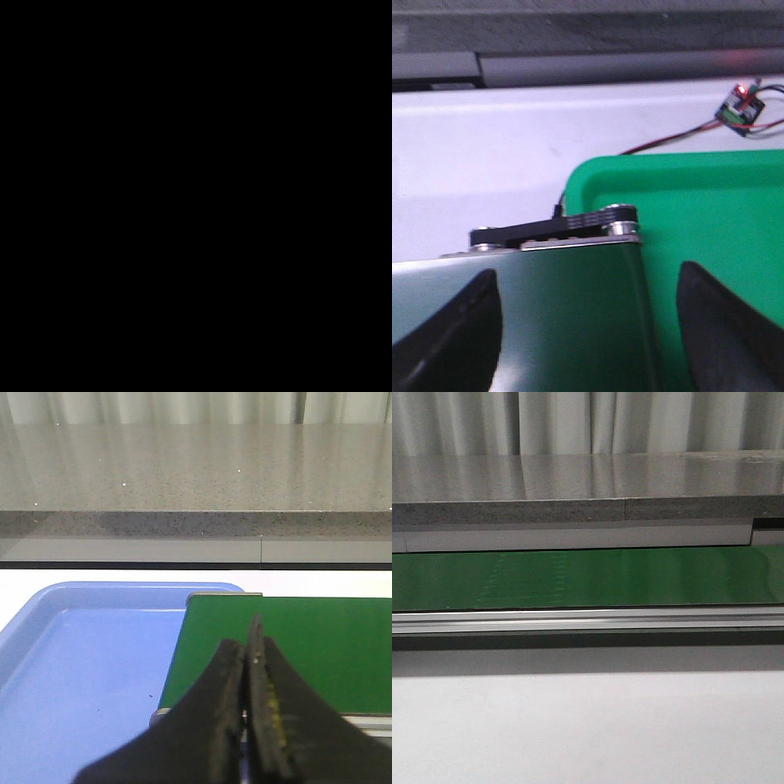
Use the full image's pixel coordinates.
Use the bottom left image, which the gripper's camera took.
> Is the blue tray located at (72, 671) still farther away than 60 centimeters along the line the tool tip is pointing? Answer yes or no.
no
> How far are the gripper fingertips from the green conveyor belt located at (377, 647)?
26.3 centimeters
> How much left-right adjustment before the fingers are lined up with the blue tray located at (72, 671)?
left by 17.3 centimeters
